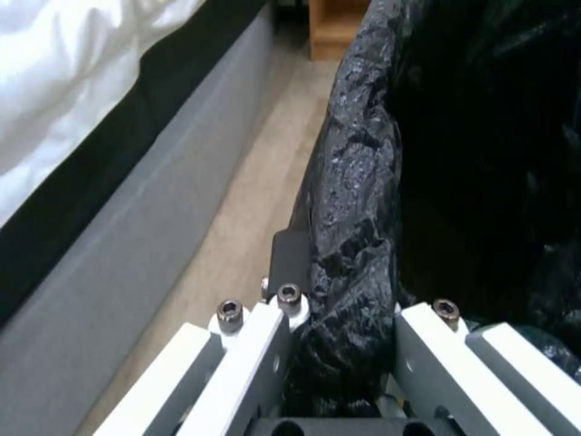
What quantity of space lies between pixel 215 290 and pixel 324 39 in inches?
31.39

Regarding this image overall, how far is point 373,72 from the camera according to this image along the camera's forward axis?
0.14 metres

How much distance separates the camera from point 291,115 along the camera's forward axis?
2.881 ft

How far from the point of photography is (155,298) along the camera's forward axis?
1.731 feet

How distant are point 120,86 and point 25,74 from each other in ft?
0.39

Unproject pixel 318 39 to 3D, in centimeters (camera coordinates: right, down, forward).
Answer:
(9.0, -48.1, 104.6)

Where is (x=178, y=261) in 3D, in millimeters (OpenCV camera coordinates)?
(-219, 57, 568)

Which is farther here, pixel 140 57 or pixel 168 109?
pixel 168 109

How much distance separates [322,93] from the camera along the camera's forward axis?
0.94 metres

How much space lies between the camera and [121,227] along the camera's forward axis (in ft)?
1.43

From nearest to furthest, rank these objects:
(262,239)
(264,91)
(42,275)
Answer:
1. (42,275)
2. (262,239)
3. (264,91)

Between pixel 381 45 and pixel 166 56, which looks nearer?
pixel 381 45

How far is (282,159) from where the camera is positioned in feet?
2.51

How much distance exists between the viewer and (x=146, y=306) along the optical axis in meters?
0.51

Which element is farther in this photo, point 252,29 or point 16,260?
point 252,29

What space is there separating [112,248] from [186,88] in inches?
10.44

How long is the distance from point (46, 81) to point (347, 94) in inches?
12.18

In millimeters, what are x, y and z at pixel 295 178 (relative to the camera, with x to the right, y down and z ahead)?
(8, -77, 719)

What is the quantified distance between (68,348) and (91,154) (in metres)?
0.20

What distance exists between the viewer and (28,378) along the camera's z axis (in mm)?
355

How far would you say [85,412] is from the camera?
44.1 cm

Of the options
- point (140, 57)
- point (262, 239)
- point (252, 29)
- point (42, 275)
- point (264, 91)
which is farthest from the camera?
point (264, 91)
